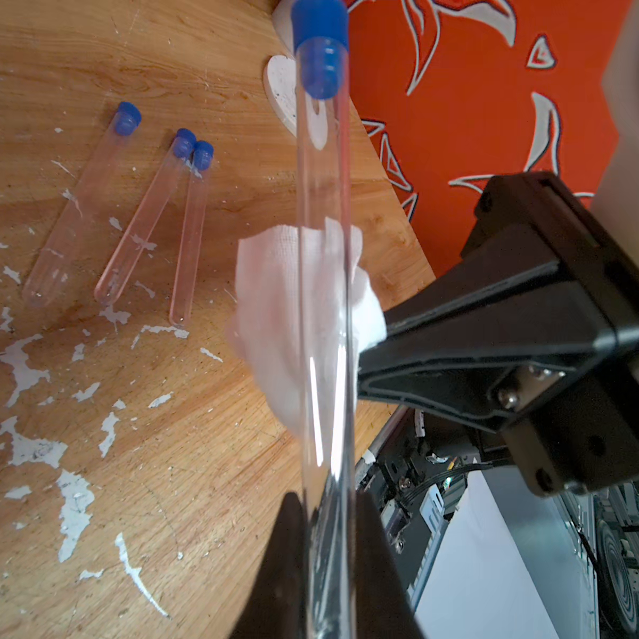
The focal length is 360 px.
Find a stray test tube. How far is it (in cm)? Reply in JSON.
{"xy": [203, 149], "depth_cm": 30.4}
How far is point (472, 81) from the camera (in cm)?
57.7
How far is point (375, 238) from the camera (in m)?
0.50
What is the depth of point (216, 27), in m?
0.40
